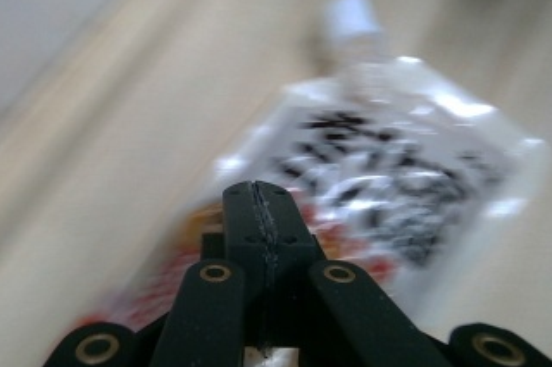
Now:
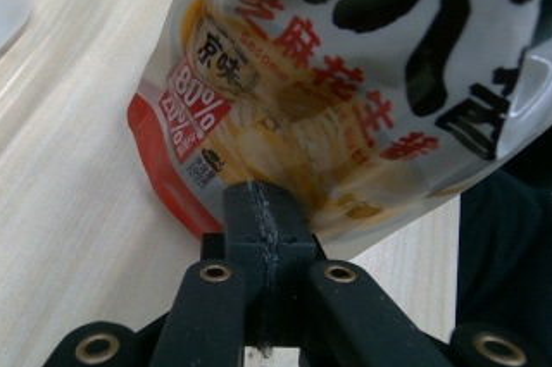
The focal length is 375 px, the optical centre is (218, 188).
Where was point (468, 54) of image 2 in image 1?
moved
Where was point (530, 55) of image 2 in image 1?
moved
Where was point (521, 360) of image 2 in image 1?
on the gripper
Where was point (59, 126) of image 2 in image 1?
[189, 67]
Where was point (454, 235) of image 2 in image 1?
out of view
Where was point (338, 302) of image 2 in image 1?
on the gripper
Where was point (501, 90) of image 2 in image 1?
on the gripper
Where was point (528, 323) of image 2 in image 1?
out of view
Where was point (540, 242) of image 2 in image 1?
out of view
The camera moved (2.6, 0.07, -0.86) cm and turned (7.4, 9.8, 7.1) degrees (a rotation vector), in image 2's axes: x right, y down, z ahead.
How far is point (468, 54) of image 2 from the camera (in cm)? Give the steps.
Match in image 1: it moved, so can't triangulate
Depth by eye ≈ 5.1 cm
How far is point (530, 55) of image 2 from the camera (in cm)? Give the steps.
Match in image 1: it moved, so can't triangulate
Depth by eye ≈ 4.4 cm
